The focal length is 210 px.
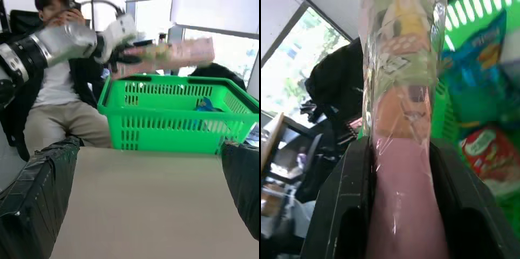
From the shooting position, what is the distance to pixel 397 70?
8.6cm

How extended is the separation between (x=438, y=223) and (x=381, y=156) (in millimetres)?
26

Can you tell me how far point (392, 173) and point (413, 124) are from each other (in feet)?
0.06

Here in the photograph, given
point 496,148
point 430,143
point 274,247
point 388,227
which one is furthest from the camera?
point 274,247

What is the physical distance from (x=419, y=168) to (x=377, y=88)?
0.04 m

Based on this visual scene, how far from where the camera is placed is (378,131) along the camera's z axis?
0.08 metres

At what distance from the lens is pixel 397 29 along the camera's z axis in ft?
0.30

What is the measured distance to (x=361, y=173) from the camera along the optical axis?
0.215 feet

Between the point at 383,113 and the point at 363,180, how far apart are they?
0.03 m

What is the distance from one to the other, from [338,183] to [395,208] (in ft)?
0.06

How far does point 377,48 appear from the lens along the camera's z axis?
96 mm

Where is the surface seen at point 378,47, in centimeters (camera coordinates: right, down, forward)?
(-0.6, -3.7, 9.6)

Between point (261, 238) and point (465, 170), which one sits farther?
point (261, 238)

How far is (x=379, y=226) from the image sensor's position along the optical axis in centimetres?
6.2

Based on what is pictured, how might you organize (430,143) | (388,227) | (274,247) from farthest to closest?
(274,247)
(430,143)
(388,227)

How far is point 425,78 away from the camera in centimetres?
8.4

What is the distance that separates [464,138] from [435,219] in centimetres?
24.6

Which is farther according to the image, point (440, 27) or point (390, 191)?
point (440, 27)

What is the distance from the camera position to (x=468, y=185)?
63 millimetres

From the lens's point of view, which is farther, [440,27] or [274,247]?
[274,247]

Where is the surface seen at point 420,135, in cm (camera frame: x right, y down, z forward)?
(1.0, 0.2, 7.4)

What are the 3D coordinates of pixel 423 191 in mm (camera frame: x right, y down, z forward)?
(10, 18, 64)

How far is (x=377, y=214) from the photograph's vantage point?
0.06m
